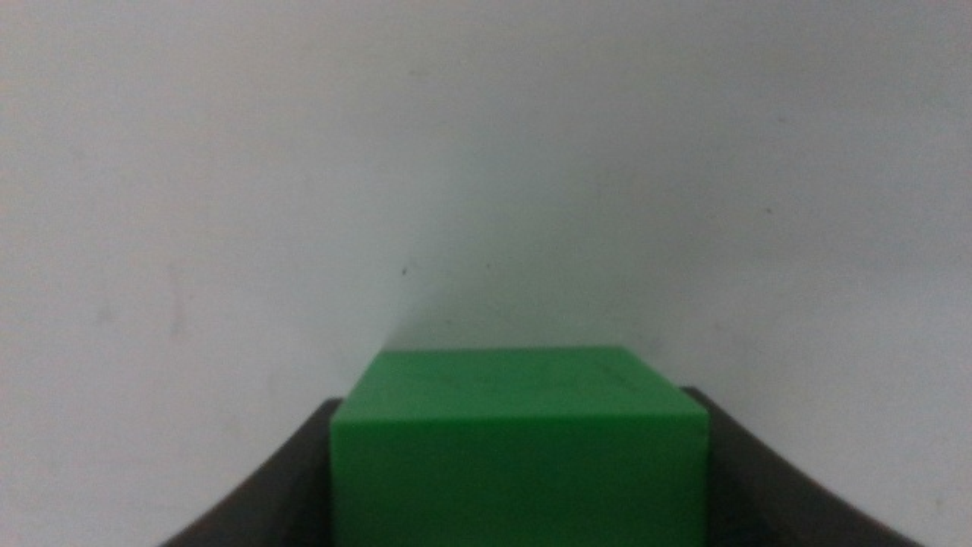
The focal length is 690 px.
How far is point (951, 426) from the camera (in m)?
0.143
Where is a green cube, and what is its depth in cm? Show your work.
Location: (508, 447)
Edges: (331, 447), (706, 447)
Apparent size = 706 − 331 = 375 px
Physical size ≈ 5.1 cm
Distance from the camera = focal length × physical size / apparent size = 690 × 5.1 / 375 = 9.4 cm
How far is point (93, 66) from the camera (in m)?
0.133
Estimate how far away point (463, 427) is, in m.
0.092
